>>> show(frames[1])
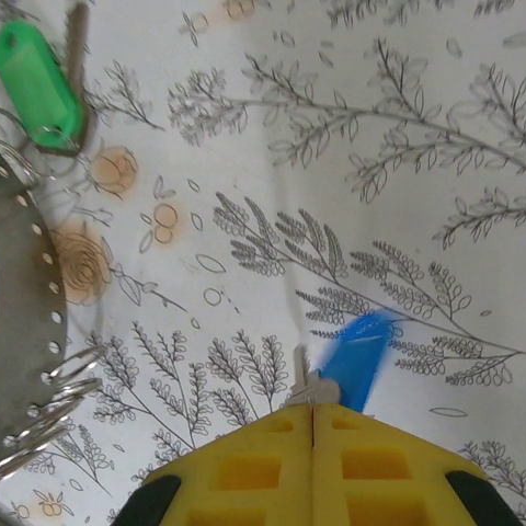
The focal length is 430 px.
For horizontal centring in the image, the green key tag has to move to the right.
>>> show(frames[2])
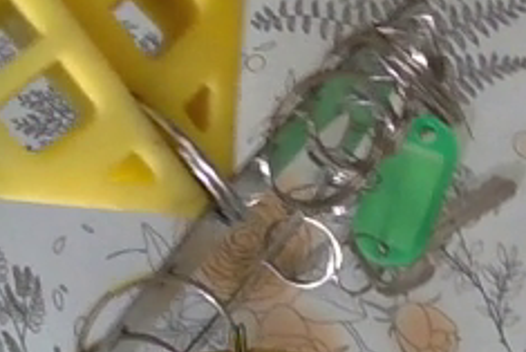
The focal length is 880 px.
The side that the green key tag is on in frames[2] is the right.
